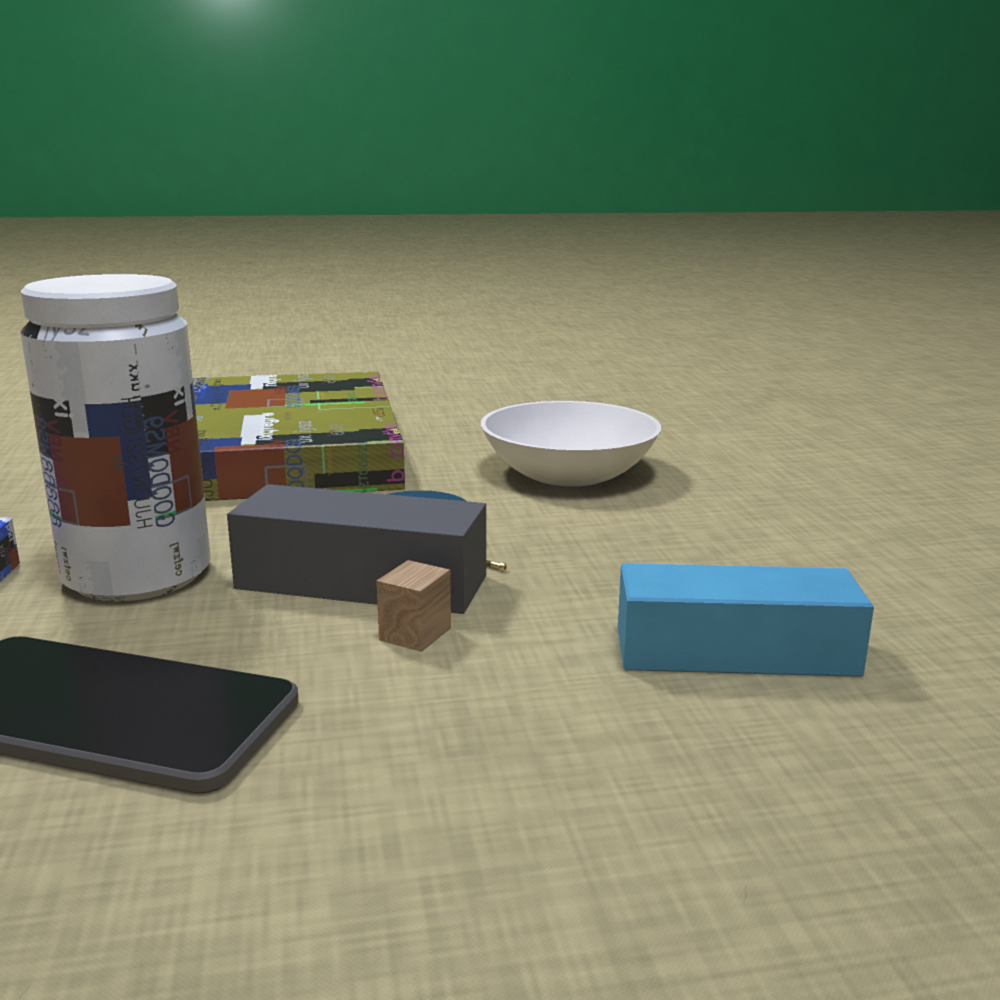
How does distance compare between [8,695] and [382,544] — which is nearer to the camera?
[8,695]

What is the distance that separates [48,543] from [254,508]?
0.472 ft

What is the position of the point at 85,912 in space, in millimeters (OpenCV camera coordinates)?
(-120, 120, 288)

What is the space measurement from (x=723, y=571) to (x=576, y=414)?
292mm

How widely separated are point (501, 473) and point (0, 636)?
12.82 inches

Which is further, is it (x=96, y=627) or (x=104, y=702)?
(x=96, y=627)

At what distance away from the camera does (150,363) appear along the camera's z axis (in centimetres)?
44.7

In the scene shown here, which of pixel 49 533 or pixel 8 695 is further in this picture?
pixel 49 533

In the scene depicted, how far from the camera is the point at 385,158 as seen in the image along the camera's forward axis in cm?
281.3

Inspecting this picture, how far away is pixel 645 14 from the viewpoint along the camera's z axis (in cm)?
281.7

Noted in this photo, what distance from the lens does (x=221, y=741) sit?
355 mm

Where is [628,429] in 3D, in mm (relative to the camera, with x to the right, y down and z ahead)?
(89, -49, 686)

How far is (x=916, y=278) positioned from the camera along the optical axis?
1.623 metres

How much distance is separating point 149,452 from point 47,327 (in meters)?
0.069

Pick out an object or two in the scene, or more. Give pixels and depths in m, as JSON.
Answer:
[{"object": "block", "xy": [352, 542], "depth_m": 0.470}, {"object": "box", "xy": [297, 434], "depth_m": 0.635}]

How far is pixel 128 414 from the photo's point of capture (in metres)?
0.447

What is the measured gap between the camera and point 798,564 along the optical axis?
52.7 centimetres

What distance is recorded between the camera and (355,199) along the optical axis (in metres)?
2.835
